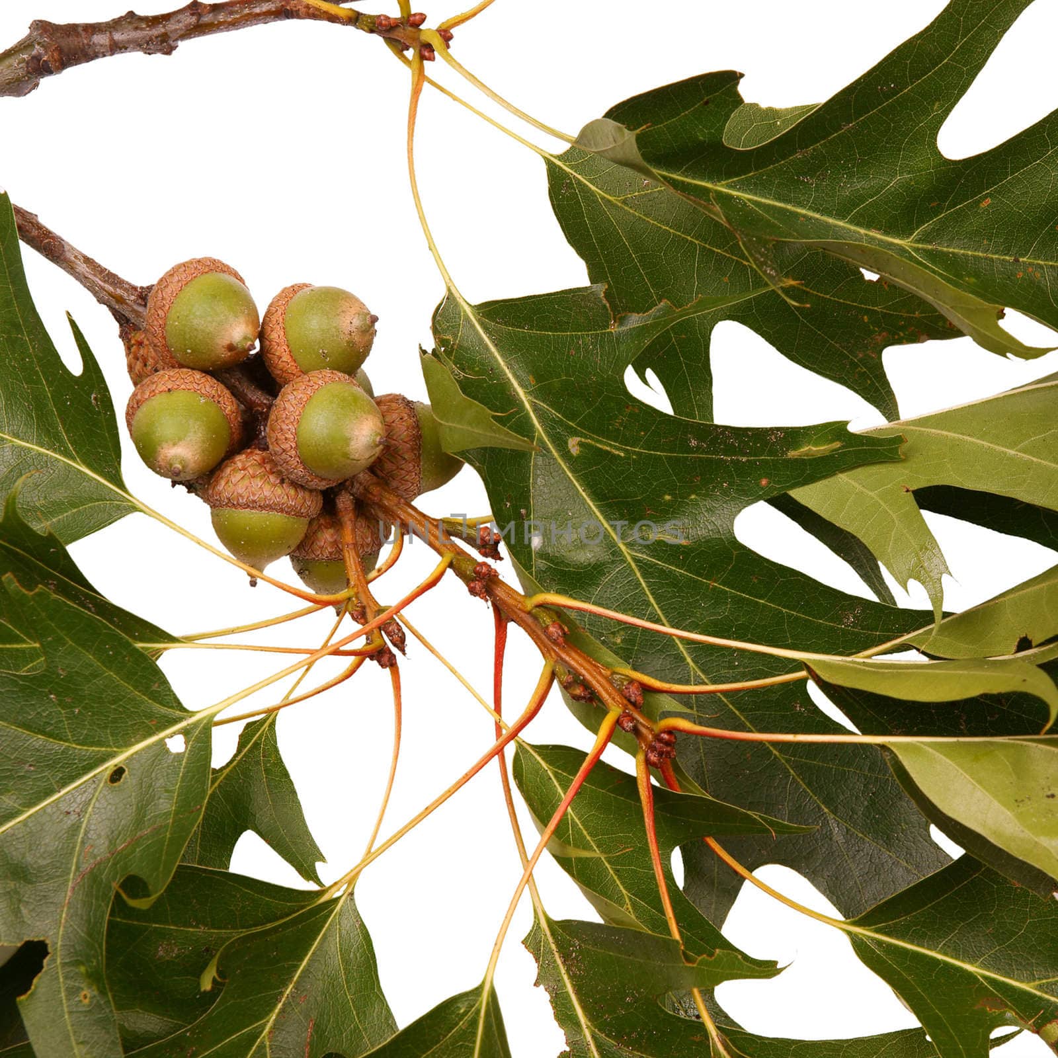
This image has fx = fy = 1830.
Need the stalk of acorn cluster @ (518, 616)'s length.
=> approx. 5.0 centimetres
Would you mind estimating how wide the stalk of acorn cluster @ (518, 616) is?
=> approx. 0.3 centimetres
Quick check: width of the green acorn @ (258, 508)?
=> approx. 1.4 centimetres
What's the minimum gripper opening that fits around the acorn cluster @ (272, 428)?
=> approx. 4.3 centimetres
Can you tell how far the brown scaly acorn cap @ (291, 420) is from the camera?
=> approx. 22.9 centimetres
